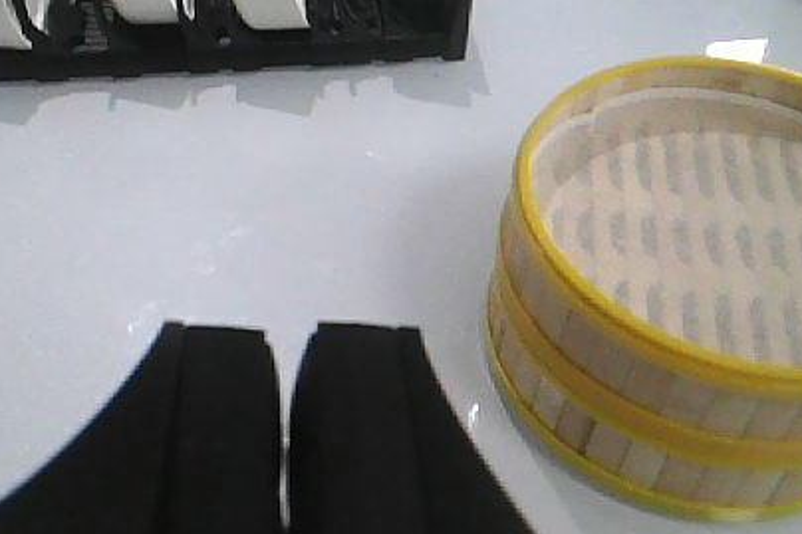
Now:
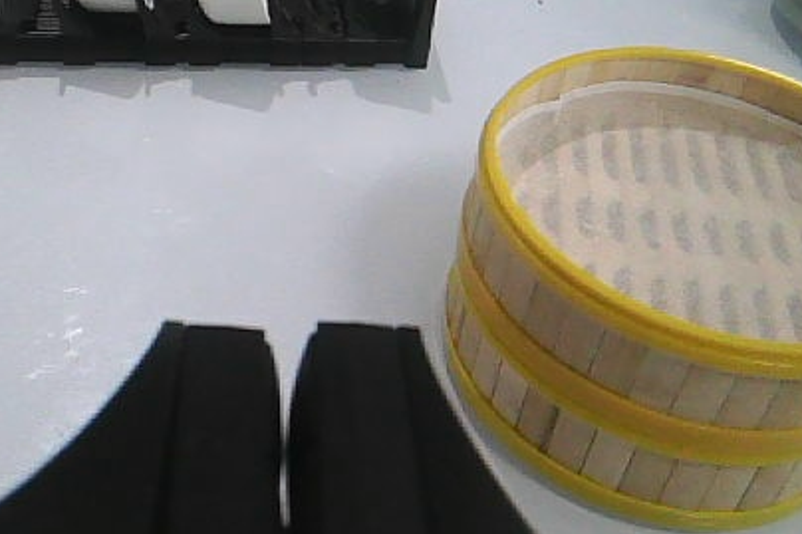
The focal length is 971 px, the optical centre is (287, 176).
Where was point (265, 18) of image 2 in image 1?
[303, 22]
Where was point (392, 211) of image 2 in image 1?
[434, 213]
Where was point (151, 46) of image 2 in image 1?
[194, 55]
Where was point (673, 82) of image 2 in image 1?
[707, 87]
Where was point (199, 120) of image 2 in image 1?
[244, 127]
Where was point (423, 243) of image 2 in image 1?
[465, 245]
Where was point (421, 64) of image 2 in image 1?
[460, 56]
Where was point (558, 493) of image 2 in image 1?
[599, 493]
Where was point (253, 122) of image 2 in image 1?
[296, 126]
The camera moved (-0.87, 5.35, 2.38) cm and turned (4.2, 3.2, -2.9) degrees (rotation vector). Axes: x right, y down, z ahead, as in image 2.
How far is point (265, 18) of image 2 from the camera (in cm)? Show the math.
In image 1: (303, 22)
Lens distortion: small
Corrected for the turn = (303, 22) rotated by (-4.2, -3.2, 2.9) degrees = (255, 94)
Disparity in y = 94 - 18 = 76 px
Pixels from centre = 94 - 176 = -82 px
Depth = (focal length · move down - pixels from centre · move ahead) / disparity = (971 · 5.35 - (-82) · 2.38) / 76 = (5194.85 - (-195.16)) / 76 = 5390.01 / 76 = 70.9 cm
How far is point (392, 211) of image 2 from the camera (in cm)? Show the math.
In image 1: (434, 213)
Lens distortion: small
Corrected for the turn = (434, 213) rotated by (-4.2, -3.2, 2.9) degrees = (376, 290)
Disparity in y = 290 - 211 = 79 px
Pixels from centre = 290 - 176 = 114 px
Depth = (focal length · move down - pixels from centre · move ahead) / disparity = (971 · 5.35 - 114 · 2.38) / 79 = (5194.85 - 271.32) / 79 = 4923.53 / 79 = 62.3 cm
